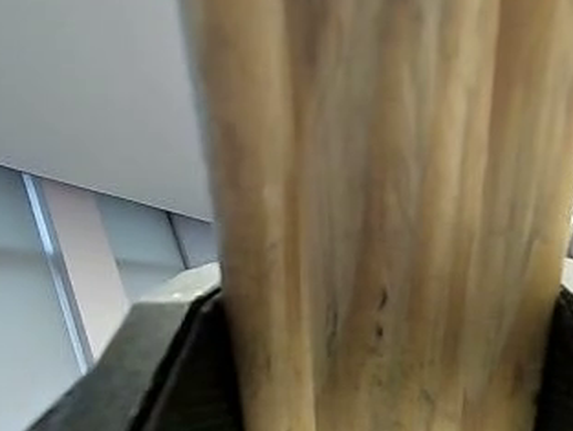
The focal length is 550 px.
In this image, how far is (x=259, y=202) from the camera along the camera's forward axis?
0.226ft

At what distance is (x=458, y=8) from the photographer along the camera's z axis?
59 millimetres

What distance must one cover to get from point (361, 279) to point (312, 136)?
1.9cm

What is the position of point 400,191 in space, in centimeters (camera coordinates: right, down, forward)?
(1.3, -0.3, 6.5)

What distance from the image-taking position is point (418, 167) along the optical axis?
0.063 m

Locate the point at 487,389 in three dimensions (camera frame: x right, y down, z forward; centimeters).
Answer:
(2.8, 2.4, 7.3)

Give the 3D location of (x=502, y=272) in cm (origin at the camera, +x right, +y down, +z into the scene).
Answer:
(2.7, 0.7, 6.6)

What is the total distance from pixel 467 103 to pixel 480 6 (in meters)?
0.010

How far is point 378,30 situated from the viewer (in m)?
0.061

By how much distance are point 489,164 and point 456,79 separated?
0.010 metres

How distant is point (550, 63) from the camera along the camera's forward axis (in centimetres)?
5.9

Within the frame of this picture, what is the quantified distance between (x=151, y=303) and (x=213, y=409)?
0.66 inches

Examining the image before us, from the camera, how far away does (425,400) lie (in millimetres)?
74

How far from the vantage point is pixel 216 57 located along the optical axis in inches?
2.57

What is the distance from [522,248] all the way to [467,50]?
2.4cm

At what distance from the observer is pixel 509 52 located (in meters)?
0.059

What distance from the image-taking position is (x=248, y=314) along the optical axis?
7.4 cm

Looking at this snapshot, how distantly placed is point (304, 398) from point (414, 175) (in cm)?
3.6
